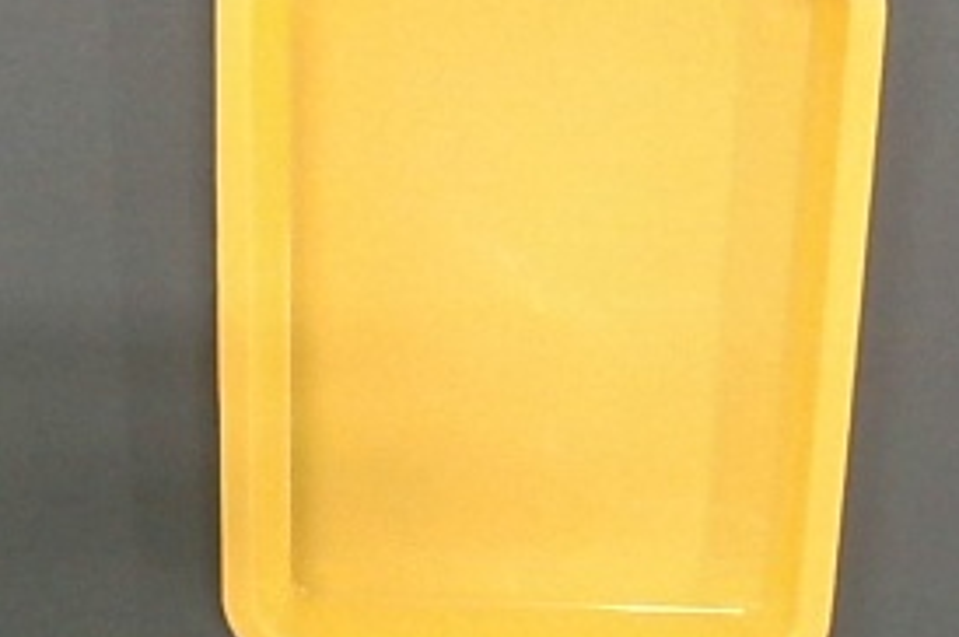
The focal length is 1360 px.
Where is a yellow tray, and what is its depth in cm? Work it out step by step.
Position in the image: (551, 152)
Edge pixels: (223, 285), (860, 310)
Size in the image = √((860 − 223)² + (310 − 285)²) = 637 px
Physical size ≈ 26.2 cm
Depth = focal length × physical size / size in the image = 1360 × 26.2 / 637 = 55.9 cm
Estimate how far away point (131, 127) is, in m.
0.58
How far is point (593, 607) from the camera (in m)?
0.61
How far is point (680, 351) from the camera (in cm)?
58.8
